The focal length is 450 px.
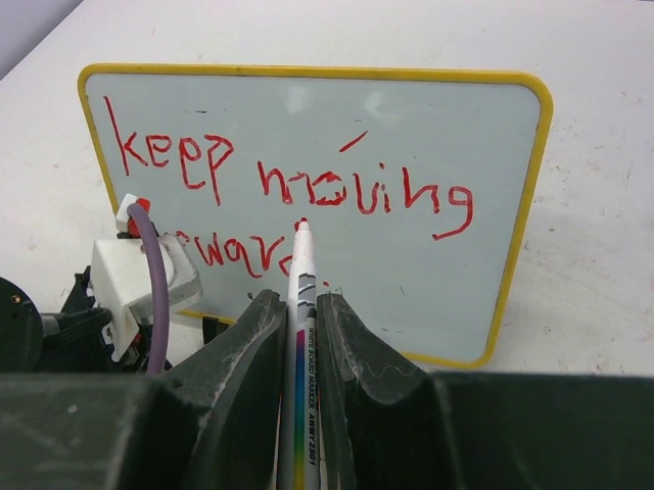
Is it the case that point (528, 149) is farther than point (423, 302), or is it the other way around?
point (423, 302)

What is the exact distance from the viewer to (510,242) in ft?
0.878

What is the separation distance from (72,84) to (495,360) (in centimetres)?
65.3

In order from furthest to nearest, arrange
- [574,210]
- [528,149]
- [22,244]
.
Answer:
[22,244] → [574,210] → [528,149]

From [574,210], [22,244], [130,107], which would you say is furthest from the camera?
[22,244]

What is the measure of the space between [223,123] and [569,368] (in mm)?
311

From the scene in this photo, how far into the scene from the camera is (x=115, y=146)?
31.1 cm

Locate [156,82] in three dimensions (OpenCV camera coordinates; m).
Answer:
(-0.108, -0.103, 0.276)

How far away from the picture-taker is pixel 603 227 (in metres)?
0.400

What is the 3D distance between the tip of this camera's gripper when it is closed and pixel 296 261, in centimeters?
1.7

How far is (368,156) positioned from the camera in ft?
0.870

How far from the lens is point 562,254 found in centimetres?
39.2

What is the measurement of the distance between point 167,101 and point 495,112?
0.649ft

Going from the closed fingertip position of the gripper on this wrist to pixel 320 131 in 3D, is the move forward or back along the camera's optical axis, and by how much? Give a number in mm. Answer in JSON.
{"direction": "forward", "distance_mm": 116}

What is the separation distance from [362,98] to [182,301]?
6.18 inches

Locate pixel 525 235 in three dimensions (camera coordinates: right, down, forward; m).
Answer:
(0.178, -0.009, 0.406)

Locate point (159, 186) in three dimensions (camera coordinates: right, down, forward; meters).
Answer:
(-0.123, -0.043, 0.320)

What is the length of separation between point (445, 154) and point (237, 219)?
0.149m

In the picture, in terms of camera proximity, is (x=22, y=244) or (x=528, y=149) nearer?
(x=528, y=149)

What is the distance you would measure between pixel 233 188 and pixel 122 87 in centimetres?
9.7

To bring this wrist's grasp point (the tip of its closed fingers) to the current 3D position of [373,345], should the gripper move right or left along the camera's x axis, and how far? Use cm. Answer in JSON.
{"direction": "right", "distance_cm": 1.9}

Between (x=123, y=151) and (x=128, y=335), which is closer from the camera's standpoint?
(x=128, y=335)

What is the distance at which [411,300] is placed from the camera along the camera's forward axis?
31.1cm

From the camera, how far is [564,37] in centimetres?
53.1

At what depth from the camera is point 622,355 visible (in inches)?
13.56

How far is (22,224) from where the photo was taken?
494mm

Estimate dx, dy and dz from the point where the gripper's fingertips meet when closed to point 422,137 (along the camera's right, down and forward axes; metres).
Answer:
(0.063, -0.078, 0.102)
